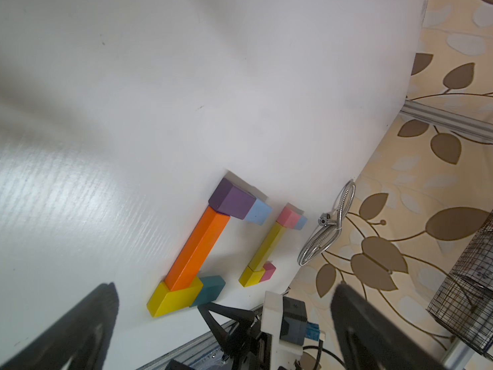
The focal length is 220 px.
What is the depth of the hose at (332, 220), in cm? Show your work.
Physical size ≈ 26.4 cm
Opposite edges: (310, 260), (354, 183)
Size in pixels = √((354 - 310)² + (260 - 183)²) = 89 px
Depth = focal length · physical size / size in pixels = 220 · 26.4 / 89 = 65.3 cm
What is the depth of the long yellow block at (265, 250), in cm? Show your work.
Physical size ≈ 8.8 cm
Opposite edges: (253, 270), (281, 225)
Size in pixels = √((281 - 253)² + (270 - 225)²) = 53 px
Depth = focal length · physical size / size in pixels = 220 · 8.8 / 53 = 36.5 cm
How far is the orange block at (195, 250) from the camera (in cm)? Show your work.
Physical size ≈ 9.0 cm
Opposite edges: (172, 290), (218, 212)
Size in pixels = √((218 - 172)² + (290 - 212)²) = 91 px
Depth = focal length · physical size / size in pixels = 220 · 9.0 / 91 = 21.8 cm
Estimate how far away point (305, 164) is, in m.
0.359
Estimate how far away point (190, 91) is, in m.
0.153
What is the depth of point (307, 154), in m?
0.347
